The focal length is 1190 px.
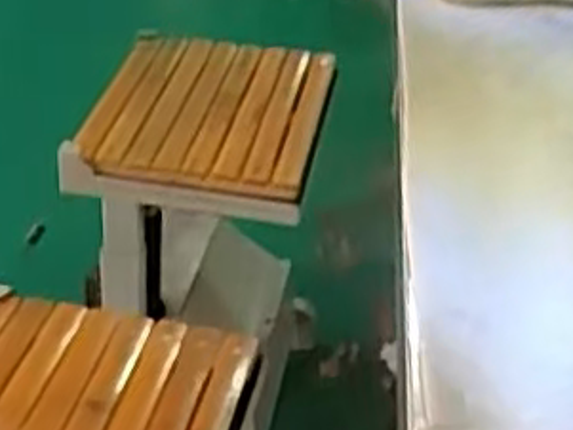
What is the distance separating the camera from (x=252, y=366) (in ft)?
3.671

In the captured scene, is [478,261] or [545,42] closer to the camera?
[478,261]

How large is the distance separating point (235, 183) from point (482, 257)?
0.564m

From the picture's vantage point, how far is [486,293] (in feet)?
2.654

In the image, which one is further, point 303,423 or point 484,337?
point 303,423

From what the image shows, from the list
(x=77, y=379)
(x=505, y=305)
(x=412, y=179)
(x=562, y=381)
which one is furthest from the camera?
(x=77, y=379)

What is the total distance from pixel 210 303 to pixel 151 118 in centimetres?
29.6

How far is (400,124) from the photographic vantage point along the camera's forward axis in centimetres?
103.0

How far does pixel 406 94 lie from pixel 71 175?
483 mm

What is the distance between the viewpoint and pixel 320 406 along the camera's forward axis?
1.943 metres

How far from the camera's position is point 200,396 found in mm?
1100

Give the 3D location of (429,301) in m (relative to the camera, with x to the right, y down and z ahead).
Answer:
(0.092, 0.056, 0.782)

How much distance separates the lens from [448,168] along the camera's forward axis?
3.149 ft

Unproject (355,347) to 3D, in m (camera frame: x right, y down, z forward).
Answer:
(0.110, 0.214, 1.941)

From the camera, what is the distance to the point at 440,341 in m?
0.744

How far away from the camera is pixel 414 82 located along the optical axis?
42.65 inches

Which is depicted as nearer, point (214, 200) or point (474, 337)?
point (474, 337)

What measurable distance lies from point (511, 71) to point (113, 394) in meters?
0.463

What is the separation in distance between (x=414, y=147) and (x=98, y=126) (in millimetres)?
646

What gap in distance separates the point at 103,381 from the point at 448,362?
1.497 ft

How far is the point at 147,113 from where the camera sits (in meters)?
1.571

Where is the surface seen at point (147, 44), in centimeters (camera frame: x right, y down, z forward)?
(-19.8, -24.3, 168.6)

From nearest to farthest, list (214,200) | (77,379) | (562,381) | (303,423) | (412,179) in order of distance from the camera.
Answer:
(562,381), (412,179), (77,379), (214,200), (303,423)
